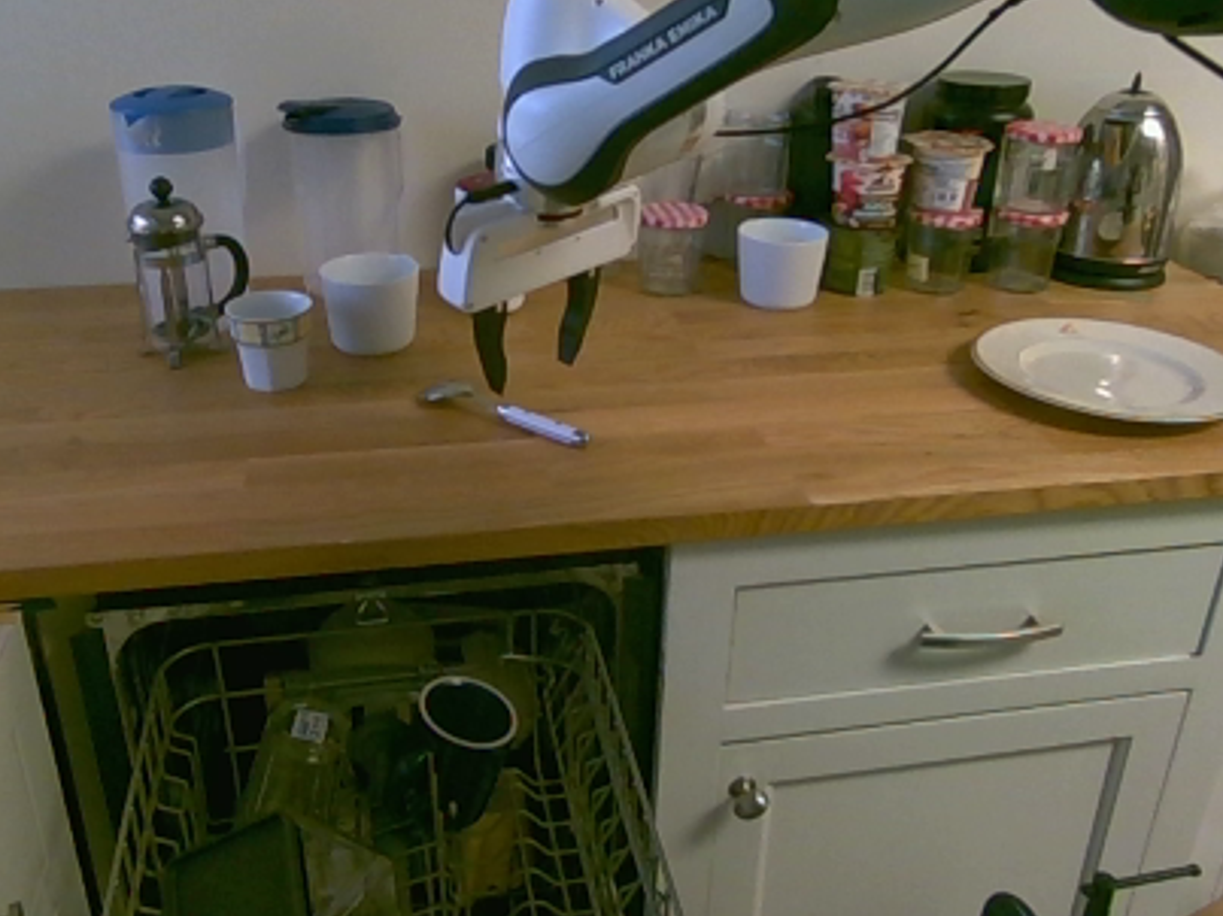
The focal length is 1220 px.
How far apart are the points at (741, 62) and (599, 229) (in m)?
0.322
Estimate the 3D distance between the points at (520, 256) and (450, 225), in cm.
7.2
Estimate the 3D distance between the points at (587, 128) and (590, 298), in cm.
30.2
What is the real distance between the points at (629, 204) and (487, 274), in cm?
15.6
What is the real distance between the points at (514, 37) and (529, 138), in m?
0.132
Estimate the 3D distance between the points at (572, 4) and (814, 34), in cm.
22.7
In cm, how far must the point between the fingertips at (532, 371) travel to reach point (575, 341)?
4.7
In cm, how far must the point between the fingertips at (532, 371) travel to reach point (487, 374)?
5.1
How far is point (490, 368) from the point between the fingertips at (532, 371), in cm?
5.5
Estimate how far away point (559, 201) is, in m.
0.823
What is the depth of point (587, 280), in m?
1.054
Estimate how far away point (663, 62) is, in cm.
73.6
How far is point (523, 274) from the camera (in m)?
0.983
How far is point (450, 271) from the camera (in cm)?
95.0
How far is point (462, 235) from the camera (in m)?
0.934
